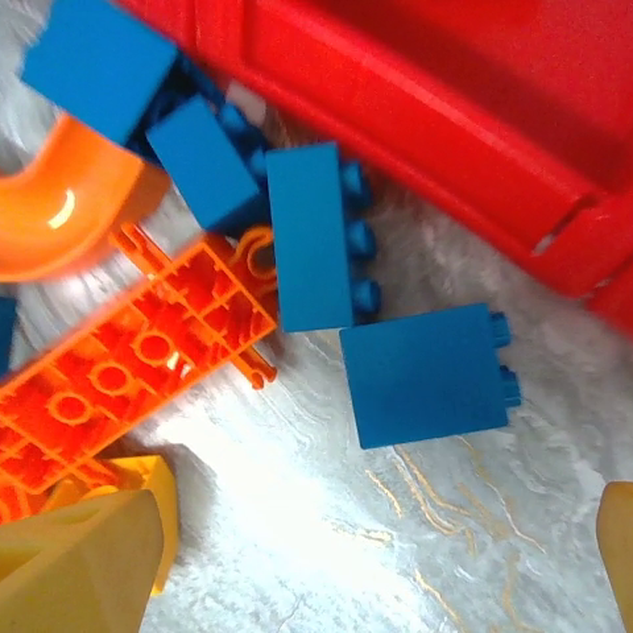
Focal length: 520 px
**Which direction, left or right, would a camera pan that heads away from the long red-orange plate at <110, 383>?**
Right.

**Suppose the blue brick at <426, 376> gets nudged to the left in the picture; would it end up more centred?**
Yes.

